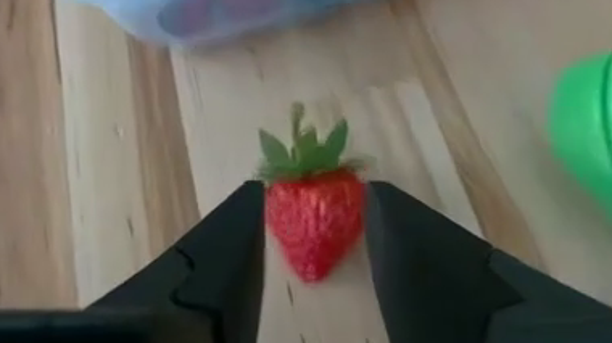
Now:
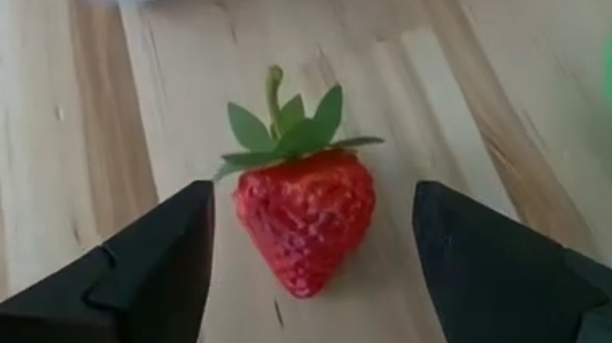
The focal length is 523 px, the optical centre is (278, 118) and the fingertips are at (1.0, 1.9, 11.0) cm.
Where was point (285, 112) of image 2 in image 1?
[303, 139]
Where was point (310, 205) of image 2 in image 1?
[320, 209]
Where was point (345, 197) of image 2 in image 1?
[346, 204]
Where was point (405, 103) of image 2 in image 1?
[395, 136]
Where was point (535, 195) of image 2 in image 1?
[493, 210]
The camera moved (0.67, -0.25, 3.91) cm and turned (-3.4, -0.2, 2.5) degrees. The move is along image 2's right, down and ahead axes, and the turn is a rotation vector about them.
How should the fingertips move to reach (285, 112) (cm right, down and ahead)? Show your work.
Match in image 1: (303, 139)
Lens distortion: small
With the camera's turn undone = (303, 139) rotated by (3.4, 0.2, -2.5) degrees = (305, 107)
Shift in x = 305 - 285 = 20 px
Pixels from centre = 305 - 278 = 27 px
Depth = (focal length * move right - pixels from centre * move ahead) / shift = (523 * 0.67 - 27 * 3.91) / 20 = (350.41 - 105.57) / 20 = 244.84 / 20 = 12.2 cm
Right of the camera = (x - centre x) * depth / focal length = (285 - 278) * 12.2 / 523 = 0.2 cm
Down from the camera = (y - centre y) * depth / focal length = (112 - 118) * 12.2 / 523 = -0.1 cm
From the fingertips = (right, down, depth) - fingertips = (0.2, -0.1, 12.2) - (1.0, 1.9, 11.0) = (-0.8, -2.0, 1.2) cm
Between the fingers? no
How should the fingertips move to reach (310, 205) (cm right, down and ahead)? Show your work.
Match in image 1: (320, 209)
Lens distortion: small
With the camera's turn undone = (320, 209) rotated by (3.4, 0.2, -2.5) degrees = (325, 175)
Shift in y = 175 - 205 = -30 px
Pixels from centre = 175 - 118 = 57 px
Depth = (focal length * move down - pixels from centre * move ahead) / shift = (523 * (-0.25) - 57 * 3.91) / (-30) = (-130.75 - 222.87) / (-30) = -353.62 / (-30) = 11.8 cm
Right of the camera = (x - centre x) * depth / focal length = (310 - 278) * 11.8 / 523 = 0.7 cm
Down from the camera = (y - centre y) * depth / focal length = (205 - 118) * 11.8 / 523 = 2.0 cm
From the fingertips = (right, down, depth) - fingertips = (0.7, 2.0, 11.8) - (1.0, 1.9, 11.0) = (-0.3, 0.1, 0.8) cm
Between the fingers? maybe
